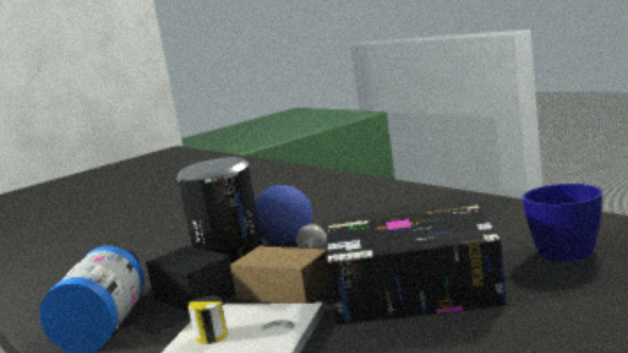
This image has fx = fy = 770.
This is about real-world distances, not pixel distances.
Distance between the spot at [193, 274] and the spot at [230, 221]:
3.4 inches
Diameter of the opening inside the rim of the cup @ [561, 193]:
2.4 inches
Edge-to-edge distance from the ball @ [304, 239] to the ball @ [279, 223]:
0.3 inches
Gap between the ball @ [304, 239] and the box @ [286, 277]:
2.3 inches
